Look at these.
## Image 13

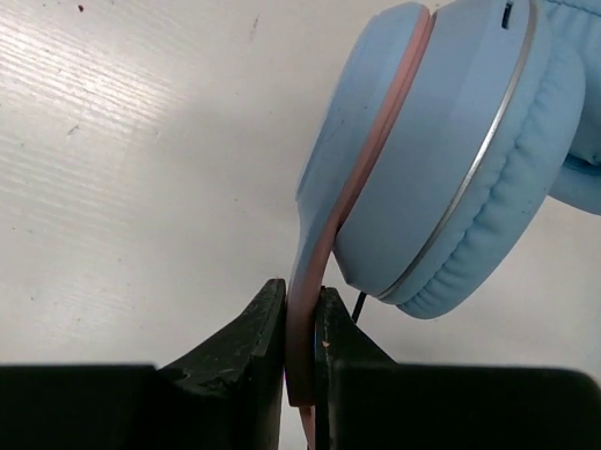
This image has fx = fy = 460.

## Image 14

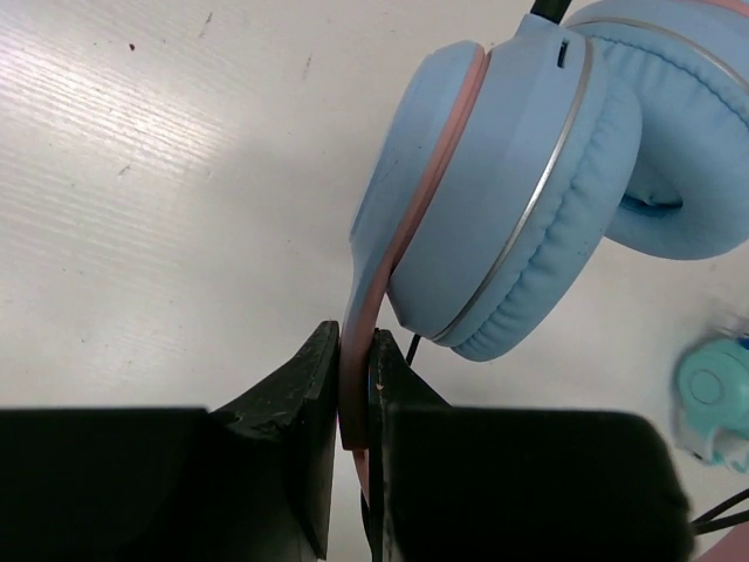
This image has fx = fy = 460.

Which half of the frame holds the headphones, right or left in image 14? right
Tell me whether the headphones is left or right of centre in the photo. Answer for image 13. right
